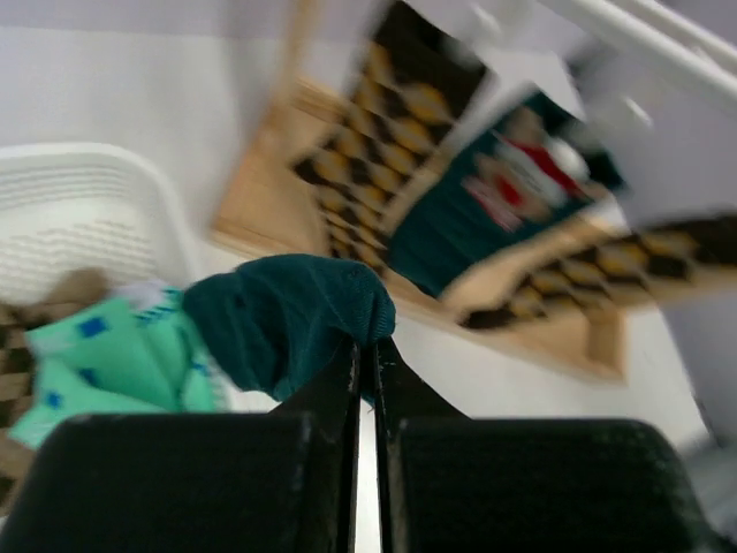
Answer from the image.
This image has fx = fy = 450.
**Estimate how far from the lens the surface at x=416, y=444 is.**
0.036m

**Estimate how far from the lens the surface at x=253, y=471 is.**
0.031m

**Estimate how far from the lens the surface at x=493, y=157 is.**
0.263m

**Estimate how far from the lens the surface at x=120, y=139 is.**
0.506m

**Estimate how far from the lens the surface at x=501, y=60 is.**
0.763m

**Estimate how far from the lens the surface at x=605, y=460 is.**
0.032m

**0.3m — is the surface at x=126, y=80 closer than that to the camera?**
no

